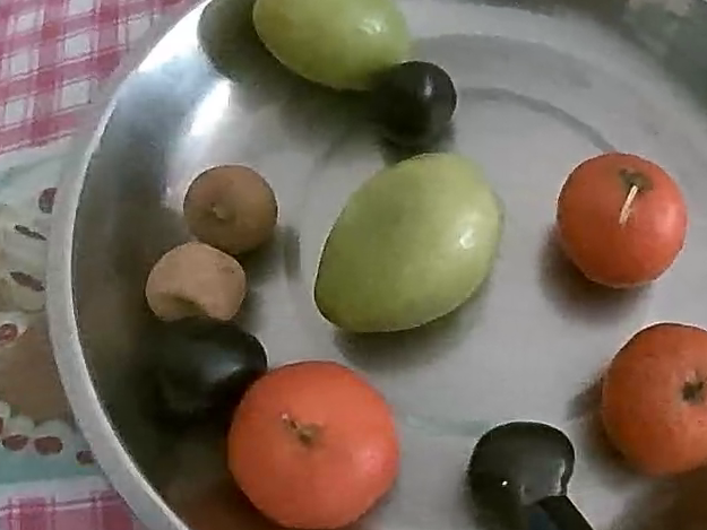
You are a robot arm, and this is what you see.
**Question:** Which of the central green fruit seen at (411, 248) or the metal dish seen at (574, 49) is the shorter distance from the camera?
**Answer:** the central green fruit

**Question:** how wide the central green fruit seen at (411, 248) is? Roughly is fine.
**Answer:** 51 millimetres

